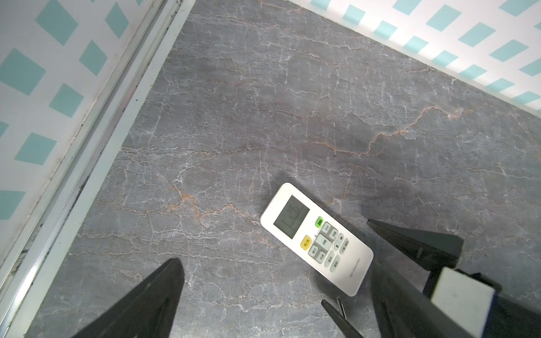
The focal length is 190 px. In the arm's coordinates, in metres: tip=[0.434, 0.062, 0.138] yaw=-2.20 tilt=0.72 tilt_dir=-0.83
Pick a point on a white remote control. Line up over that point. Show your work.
White remote control: at (318, 238)
Where the gripper would land: (252, 238)
Offset right in the image ~ 0.072 m
Offset up in the image ~ 0.001 m
Image right, in the arm's axes = (cos(yaw), sin(yaw)) = (cos(-2.20), sin(-2.20)) = (-0.589, -0.808)
Image up, in the arm's axes = (-sin(yaw), cos(yaw)) = (0.808, -0.589)
Move = offset right * image right + offset up * image up = 0.072 * (-0.589, -0.808) + 0.001 * (0.808, -0.589) = (-0.042, -0.059) m
New position = tip + move = (0.434, 0.062) + (-0.042, -0.059) = (0.392, 0.003) m
Distance to move = sqrt((-0.042)**2 + (-0.059)**2) = 0.072 m
Lined up before the move (within 0.02 m)? 0.072 >= 0.02, so no
